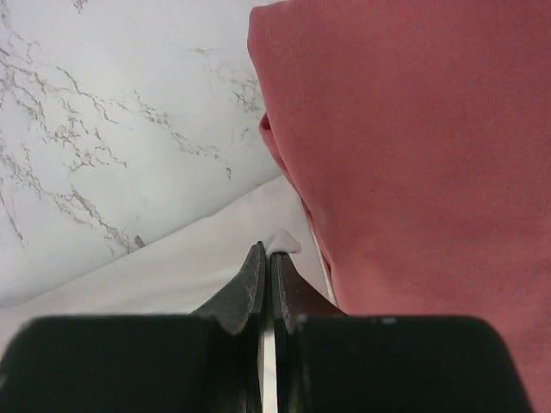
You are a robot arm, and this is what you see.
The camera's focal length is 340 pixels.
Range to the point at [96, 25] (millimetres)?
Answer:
Roughly 252 millimetres.
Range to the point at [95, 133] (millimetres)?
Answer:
Roughly 262 millimetres.
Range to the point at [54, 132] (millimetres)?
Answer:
Roughly 271 millimetres.
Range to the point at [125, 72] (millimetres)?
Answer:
Roughly 250 millimetres.
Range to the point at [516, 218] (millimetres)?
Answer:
Roughly 132 millimetres.
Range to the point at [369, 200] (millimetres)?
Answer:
Roughly 155 millimetres.
